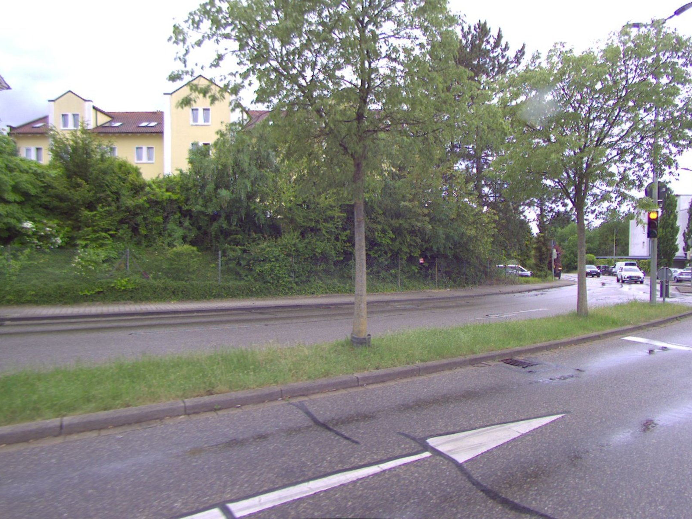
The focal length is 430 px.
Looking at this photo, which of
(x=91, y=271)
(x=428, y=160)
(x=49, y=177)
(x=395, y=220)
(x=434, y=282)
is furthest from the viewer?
(x=434, y=282)

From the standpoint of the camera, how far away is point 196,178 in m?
17.0

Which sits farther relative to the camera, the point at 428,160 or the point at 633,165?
the point at 633,165

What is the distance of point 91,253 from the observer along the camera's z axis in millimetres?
13307

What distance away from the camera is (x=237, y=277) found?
1620 centimetres

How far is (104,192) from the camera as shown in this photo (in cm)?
1532

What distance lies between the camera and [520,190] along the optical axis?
986 cm

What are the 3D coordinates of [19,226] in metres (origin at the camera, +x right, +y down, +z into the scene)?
(-10.51, -1.02, 13.76)

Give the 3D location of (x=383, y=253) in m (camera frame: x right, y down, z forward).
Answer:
(1.82, -0.28, 20.61)

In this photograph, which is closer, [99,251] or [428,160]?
[428,160]

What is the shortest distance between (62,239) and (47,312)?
5196mm

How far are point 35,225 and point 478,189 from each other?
22.8m

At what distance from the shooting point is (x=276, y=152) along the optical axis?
18.8ft

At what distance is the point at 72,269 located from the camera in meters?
13.3

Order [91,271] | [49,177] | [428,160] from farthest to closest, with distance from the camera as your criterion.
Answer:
[49,177], [91,271], [428,160]

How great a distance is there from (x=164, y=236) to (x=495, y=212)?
18676 millimetres

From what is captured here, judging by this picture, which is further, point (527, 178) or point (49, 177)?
point (49, 177)

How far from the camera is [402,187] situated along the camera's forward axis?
77.3 ft

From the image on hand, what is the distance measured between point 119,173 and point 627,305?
56.3 ft

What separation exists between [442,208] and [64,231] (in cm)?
1677

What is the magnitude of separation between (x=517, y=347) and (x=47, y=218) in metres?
15.3

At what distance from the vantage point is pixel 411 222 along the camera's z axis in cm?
2194

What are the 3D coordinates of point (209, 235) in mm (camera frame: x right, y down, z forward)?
(-5540, -920, 17325)
